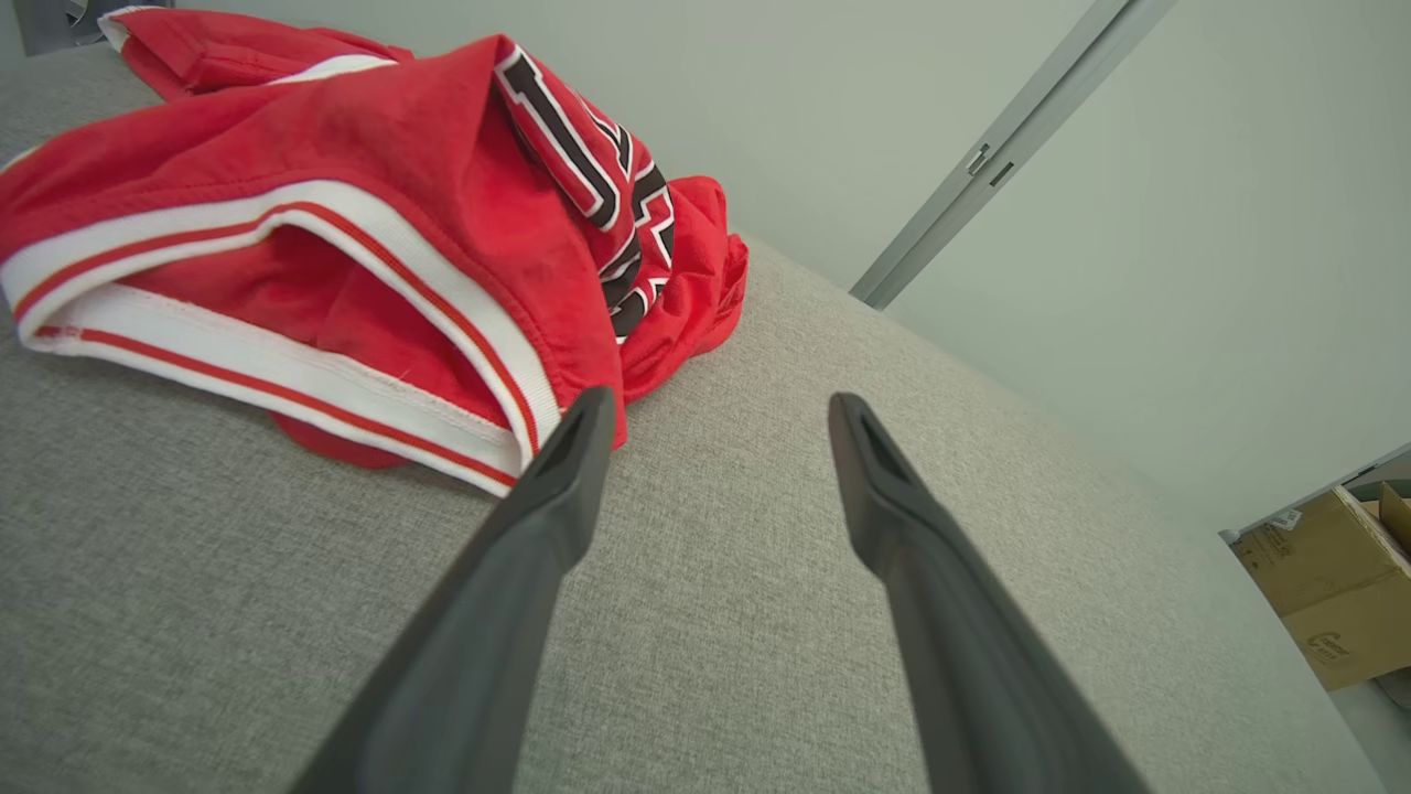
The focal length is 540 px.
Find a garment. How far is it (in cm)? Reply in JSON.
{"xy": [332, 199], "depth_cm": 14.1}
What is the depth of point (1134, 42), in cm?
53.1
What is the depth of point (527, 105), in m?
0.148
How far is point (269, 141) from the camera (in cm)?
16.0
